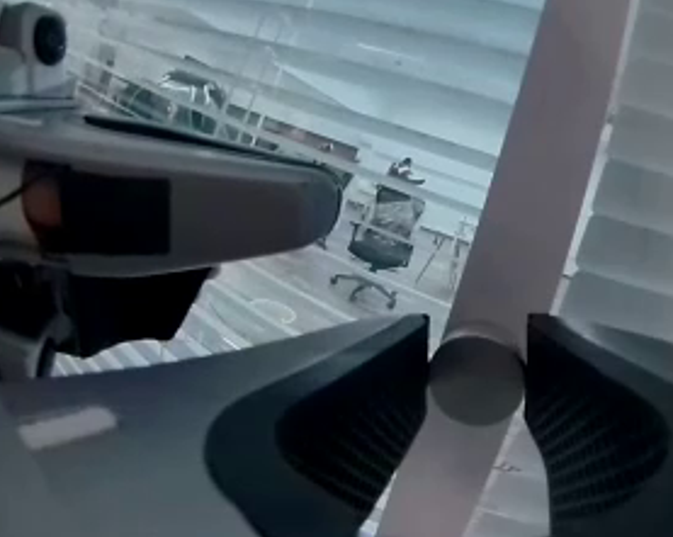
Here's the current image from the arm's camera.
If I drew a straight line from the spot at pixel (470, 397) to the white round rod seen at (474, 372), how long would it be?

0.9 cm

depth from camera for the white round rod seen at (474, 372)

11.4 cm

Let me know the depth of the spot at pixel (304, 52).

21.5 cm

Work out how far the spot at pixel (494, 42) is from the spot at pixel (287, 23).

14.5 cm

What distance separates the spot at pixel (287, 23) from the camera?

22.1 cm

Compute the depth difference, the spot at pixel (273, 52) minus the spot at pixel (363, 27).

3.6 cm

